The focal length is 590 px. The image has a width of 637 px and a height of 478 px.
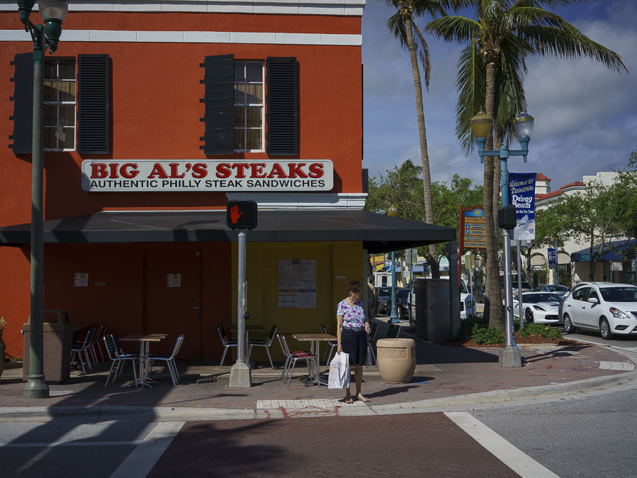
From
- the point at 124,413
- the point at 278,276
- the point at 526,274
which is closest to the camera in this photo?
the point at 124,413

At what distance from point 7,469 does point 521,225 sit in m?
14.0

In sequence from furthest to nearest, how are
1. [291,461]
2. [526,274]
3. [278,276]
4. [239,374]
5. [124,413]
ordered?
[526,274]
[278,276]
[239,374]
[124,413]
[291,461]

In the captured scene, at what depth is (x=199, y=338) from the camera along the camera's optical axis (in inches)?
479

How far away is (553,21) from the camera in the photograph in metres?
16.0

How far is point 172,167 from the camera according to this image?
39.3ft

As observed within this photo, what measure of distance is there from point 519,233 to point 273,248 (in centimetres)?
777

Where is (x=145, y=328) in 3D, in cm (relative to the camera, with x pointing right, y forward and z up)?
(-358, 1208, -186)

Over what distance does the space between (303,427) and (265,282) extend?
5079 millimetres

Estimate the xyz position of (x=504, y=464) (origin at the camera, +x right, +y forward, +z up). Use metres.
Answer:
(1.77, 5.62, -2.13)

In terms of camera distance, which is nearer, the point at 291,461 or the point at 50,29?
the point at 291,461

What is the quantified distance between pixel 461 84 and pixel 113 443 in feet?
50.0

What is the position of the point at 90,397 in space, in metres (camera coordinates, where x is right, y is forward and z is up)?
(-3.34, 8.52, -2.32)

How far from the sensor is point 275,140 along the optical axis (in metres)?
12.2

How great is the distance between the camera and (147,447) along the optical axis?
6.26m

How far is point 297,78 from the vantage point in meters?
12.5

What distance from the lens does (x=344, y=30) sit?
12627 millimetres

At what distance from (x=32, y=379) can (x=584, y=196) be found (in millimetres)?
36161

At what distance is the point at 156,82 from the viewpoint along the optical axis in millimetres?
12233

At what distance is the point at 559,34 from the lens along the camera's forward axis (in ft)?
53.3

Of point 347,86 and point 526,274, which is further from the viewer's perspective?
point 526,274

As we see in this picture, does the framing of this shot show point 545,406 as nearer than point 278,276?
Yes

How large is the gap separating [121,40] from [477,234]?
12.3m
